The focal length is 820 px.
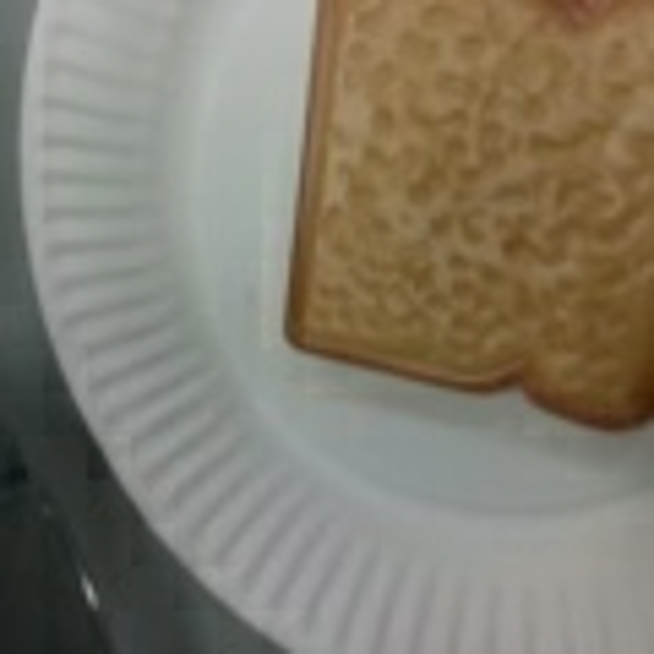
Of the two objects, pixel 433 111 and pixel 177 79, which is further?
pixel 177 79

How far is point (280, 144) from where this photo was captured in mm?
200

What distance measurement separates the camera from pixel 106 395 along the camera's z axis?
213mm

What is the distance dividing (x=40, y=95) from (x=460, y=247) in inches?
4.43

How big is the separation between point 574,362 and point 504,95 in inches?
2.06

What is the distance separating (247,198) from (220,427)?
5.8 cm

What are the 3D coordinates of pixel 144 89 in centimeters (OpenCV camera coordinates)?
(-5.1, -6.4, 20.2)

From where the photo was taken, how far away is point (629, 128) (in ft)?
0.49

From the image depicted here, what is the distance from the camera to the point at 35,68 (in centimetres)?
20.2

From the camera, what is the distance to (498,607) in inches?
7.14

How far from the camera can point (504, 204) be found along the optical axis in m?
0.16

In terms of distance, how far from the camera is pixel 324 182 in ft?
0.57

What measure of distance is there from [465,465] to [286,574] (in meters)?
0.05

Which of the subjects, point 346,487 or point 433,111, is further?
point 346,487

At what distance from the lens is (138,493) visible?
21.2cm

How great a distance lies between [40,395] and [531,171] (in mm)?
165

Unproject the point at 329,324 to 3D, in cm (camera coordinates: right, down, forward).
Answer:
(-0.5, -0.6, 18.0)

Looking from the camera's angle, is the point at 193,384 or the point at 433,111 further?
the point at 193,384

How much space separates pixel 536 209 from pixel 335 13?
0.06m

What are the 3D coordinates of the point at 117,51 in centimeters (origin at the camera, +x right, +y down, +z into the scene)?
(-5.6, -7.2, 19.9)

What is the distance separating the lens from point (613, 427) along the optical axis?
0.16 meters
